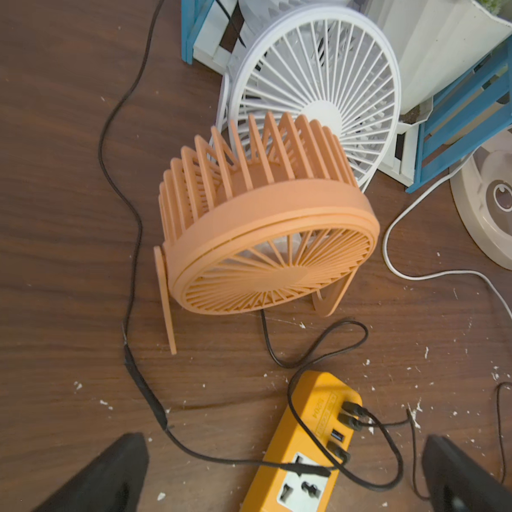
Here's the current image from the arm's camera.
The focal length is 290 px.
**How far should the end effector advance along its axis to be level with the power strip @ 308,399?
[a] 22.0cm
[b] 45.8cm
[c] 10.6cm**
c

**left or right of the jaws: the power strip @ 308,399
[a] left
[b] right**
b

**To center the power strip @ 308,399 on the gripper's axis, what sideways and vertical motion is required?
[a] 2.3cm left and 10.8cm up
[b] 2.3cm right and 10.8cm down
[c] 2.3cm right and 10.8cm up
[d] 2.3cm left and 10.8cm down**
b

